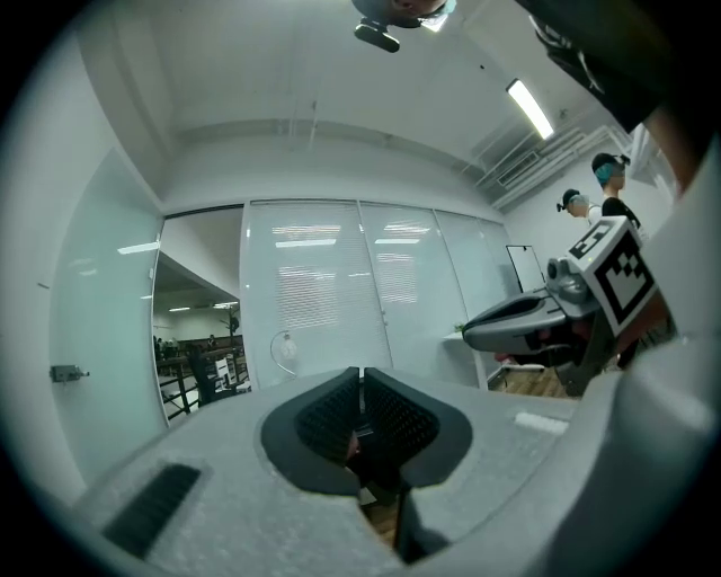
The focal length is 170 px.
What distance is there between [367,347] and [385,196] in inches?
62.52

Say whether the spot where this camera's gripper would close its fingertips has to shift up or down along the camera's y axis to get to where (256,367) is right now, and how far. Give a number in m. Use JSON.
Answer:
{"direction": "down", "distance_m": 0.528}

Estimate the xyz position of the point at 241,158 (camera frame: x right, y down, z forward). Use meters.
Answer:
(-1.298, -1.396, 1.357)

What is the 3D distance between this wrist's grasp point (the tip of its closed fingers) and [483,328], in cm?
11.4

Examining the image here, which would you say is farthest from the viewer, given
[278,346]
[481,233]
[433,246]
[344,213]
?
[481,233]

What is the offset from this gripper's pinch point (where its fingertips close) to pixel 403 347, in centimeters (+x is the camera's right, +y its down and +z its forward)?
(36.3, 47.9, 129.6)

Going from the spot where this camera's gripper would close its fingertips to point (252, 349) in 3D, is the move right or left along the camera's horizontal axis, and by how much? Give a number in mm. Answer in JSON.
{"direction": "left", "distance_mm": 782}

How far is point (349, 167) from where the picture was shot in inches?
68.46

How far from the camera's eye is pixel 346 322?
4.323 ft

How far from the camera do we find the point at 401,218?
1.772m

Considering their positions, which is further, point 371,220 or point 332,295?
point 371,220

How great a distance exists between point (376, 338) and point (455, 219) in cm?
196.1

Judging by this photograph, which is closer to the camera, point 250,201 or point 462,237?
point 250,201

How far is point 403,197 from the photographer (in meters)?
1.860

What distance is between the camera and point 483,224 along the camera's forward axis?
2.372 m

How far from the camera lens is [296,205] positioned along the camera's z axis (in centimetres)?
144.3

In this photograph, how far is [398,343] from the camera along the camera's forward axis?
140.1 cm

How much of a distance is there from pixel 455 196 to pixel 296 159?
2.290m

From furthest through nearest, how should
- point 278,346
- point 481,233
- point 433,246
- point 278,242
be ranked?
point 481,233 → point 433,246 → point 278,242 → point 278,346

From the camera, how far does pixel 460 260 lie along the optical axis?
75.25 inches

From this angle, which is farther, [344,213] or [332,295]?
[344,213]

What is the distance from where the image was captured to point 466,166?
7.875ft

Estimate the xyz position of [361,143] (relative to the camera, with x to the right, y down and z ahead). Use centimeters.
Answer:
(-0.2, -195.4, 192.1)

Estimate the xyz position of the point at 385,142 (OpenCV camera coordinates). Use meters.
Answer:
(0.349, -2.041, 1.971)

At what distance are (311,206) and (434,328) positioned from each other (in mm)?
1656

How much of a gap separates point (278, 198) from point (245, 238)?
47.7 cm

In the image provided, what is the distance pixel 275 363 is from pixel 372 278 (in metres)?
1.022
